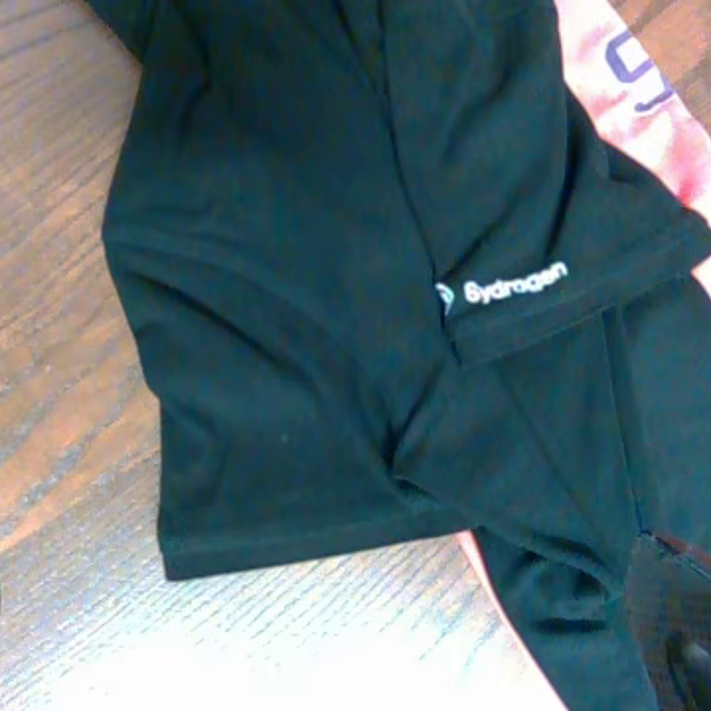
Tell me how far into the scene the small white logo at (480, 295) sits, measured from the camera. Approximately 30.1 centimetres
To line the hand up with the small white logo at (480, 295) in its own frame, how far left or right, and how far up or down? 8.1 centimetres to the right, 2.9 centimetres down
